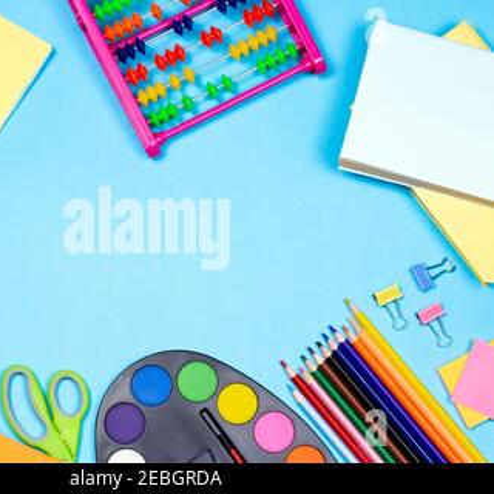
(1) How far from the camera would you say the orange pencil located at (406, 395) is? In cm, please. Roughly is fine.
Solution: I'd estimate 109 centimetres.
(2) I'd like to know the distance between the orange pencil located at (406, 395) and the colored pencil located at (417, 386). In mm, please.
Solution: Around 13 millimetres.
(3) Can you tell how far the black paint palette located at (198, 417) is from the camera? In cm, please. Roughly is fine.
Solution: The camera is 108 centimetres from the black paint palette located at (198, 417).
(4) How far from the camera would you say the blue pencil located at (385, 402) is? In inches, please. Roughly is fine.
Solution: Estimated at 43 inches.
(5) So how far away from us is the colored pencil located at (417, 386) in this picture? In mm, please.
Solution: Roughly 1095 millimetres.
